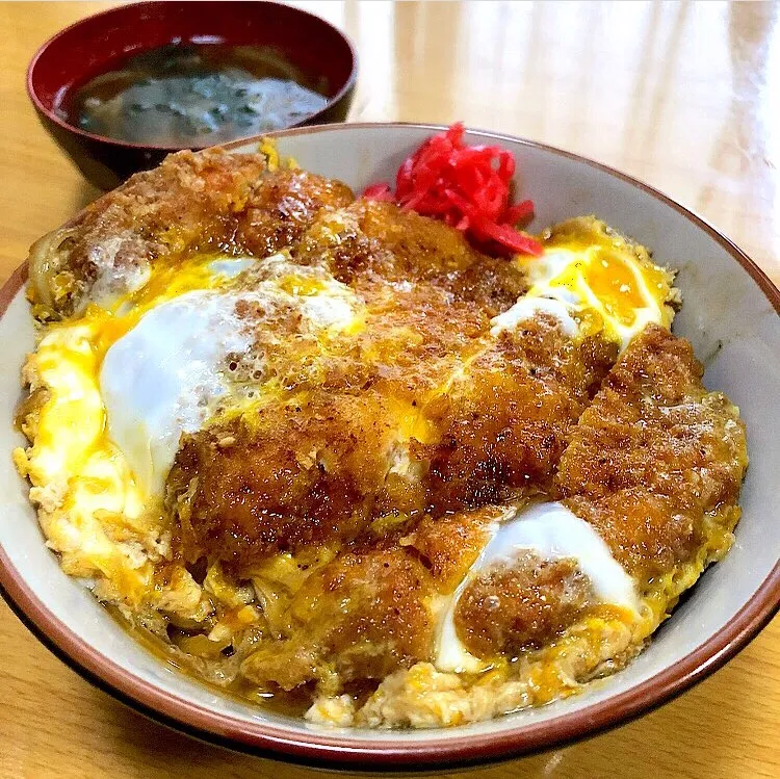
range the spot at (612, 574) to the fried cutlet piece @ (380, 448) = 5.5 centimetres
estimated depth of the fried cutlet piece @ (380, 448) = 25.2 centimetres
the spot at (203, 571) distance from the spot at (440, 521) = 5.3 centimetres
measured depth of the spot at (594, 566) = 24.1 centimetres
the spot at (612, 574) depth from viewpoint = 24.1 centimetres
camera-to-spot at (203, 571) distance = 25.5 centimetres
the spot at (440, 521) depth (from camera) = 25.4 centimetres
